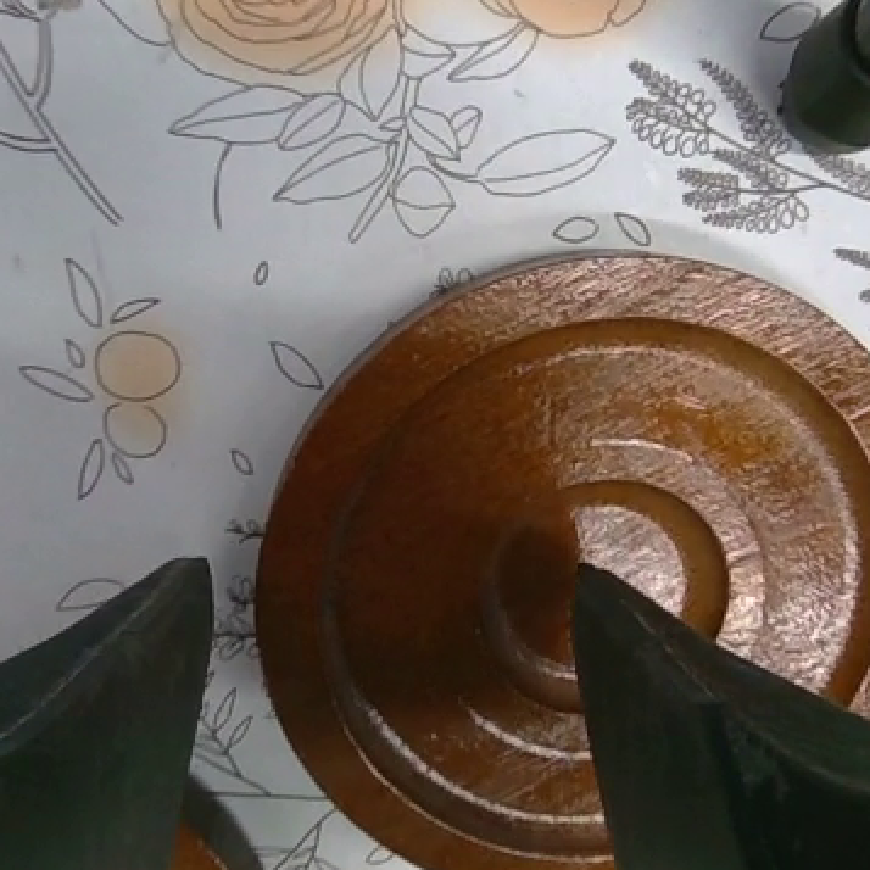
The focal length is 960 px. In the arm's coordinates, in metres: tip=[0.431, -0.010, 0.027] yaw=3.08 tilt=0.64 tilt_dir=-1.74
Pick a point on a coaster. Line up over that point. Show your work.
Coaster: at (659, 420)
Where the gripper would land: (391, 586)
Error right in the image ≈ 0.040 m
Error up in the image ≈ 0.027 m
Image right, in the arm's axes = (cos(yaw), sin(yaw)) = (cos(3.08), sin(3.08)) = (-0.998, 0.062)
Image up, in the arm's axes = (-sin(yaw), cos(yaw)) = (-0.062, -0.998)
Move = error right * image right + error up * image up = 0.040 * (-0.998, 0.062) + 0.027 * (-0.062, -0.998) = (-0.042, -0.024) m
Target = tip + move = (0.431, -0.010) + (-0.042, -0.024) = (0.389, -0.034) m
Distance to move = sqrt((-0.042)^2 + (-0.024)^2) = 0.048 m
Lined up already (within 0.02 m)? 0.048 >= 0.02, so no
